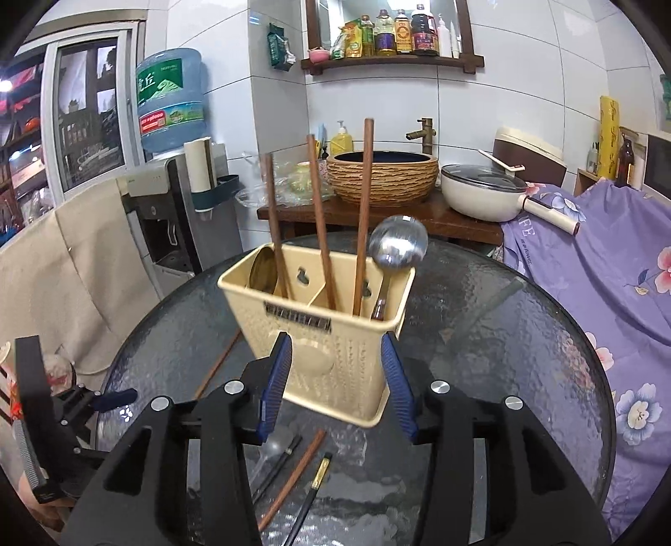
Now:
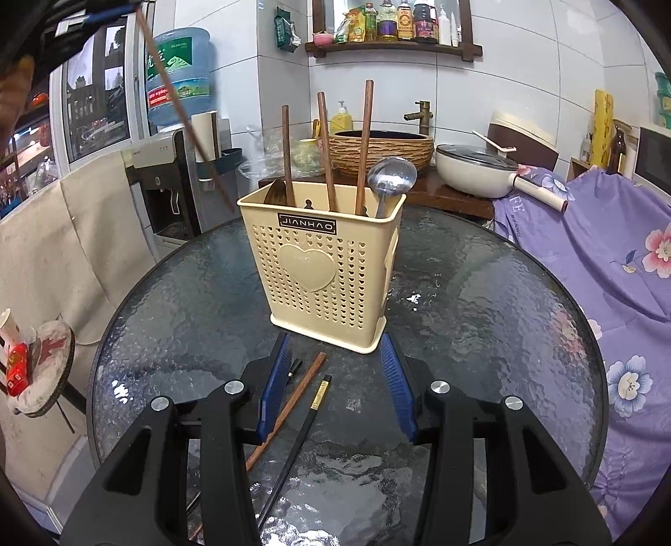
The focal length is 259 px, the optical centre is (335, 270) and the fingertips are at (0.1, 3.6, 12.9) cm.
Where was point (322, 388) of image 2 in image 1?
[323, 466]
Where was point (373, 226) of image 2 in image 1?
[374, 331]
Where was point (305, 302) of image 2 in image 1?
[301, 381]
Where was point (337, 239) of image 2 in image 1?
[334, 335]
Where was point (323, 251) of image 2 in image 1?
[319, 343]
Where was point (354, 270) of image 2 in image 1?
[354, 363]
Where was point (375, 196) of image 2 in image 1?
[378, 269]
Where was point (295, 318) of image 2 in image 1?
[292, 390]
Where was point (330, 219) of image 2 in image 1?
[324, 317]
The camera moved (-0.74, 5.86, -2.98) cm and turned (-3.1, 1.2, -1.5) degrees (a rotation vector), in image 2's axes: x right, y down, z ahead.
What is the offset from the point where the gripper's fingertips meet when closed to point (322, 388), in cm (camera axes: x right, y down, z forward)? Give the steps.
Same point in image 1: (323, 466)
Lens distortion: too large to triangulate
Depth by eye ≈ 23.0 cm
Right of the camera ≈ -1.2 cm
Down from the camera ≈ 11.2 cm
From the fingertips = (right, down, depth) − fingertips = (-1.2, 11.2, 23.0) − (0.1, 3.6, 12.9) = (-1.3, 7.6, 10.1) cm
Would closing now pinch that exact spot? no
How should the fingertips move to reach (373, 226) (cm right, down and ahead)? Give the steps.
Same point in image 1: (374, 331)
Lens distortion: small
Corrected for the turn = (374, 331) rotated by (3.1, -1.2, 1.5) degrees = (367, 317)
Disparity in y = 317 − 226 = 91 px
Pixels from centre = 317 − 270 = 47 px
Depth = (focal length × move down − pixels from centre × move ahead) / disparity = (259 × 5.86 − 47 × (-2.98)) / 91 = (1517.74 − (-140.06)) / 91 = 1657.8 / 91 = 18.2 cm
Right of the camera ≈ 2.8 cm
Down from the camera ≈ -3.2 cm
From the fingertips = (right, down, depth) − fingertips = (2.8, -3.2, 18.2) − (0.1, 3.6, 12.9) = (2.7, -6.8, 5.3) cm
Would closing now pinch that exact spot? no
